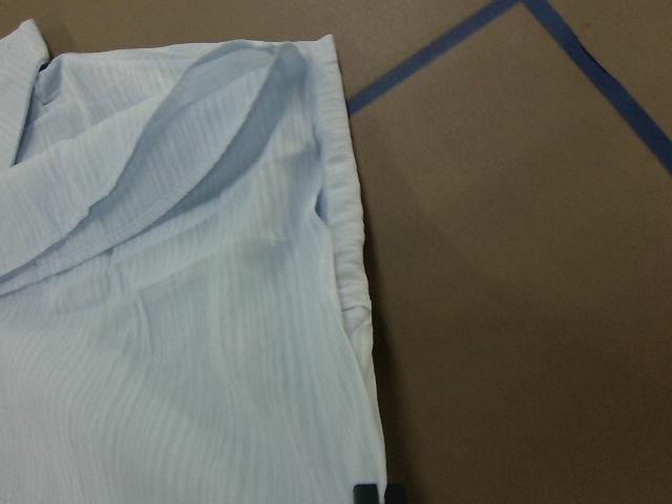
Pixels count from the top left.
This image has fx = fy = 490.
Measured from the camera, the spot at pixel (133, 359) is 27.4 centimeters away.
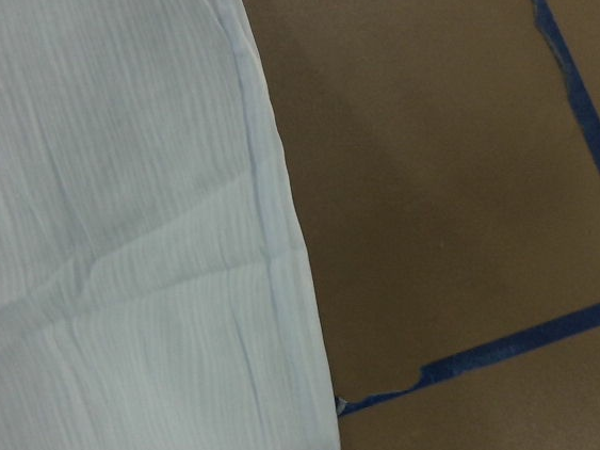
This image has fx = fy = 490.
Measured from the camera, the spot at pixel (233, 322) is 24.2 centimeters away.
